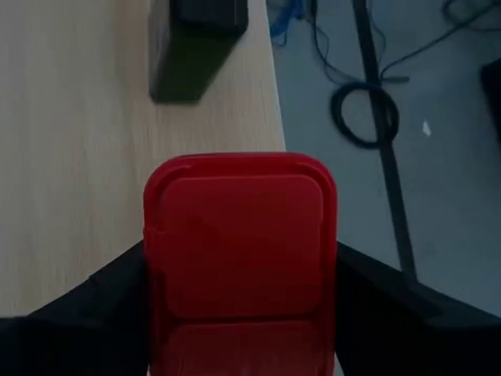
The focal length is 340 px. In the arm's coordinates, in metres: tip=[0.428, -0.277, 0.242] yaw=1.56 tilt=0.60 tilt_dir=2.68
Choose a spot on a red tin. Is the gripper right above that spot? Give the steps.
Red tin: at (240, 245)
Where the gripper would land: (238, 247)
Error right in the image ≈ -0.010 m
Error up in the image ≈ 0.000 m
Image right, in the arm's axes = (cos(yaw), sin(yaw)) = (cos(1.56), sin(1.56)) = (0.011, 1.000)
Image up, in the arm's axes = (-sin(yaw), cos(yaw)) = (-1.000, 0.011)
Move = error right × image right + error up × image up = -0.010 × (0.011, 1.000) + 0.000 × (-1.000, 0.011) = (0.000, -0.010) m
Target = tip + move = (0.428, -0.277) + (0.000, -0.010) = (0.428, -0.287) m
Distance to move = √(0.000² + (-0.010)²) = 0.010 m
Lined up (within 0.02 m)? 0.010 < 0.02, so yes
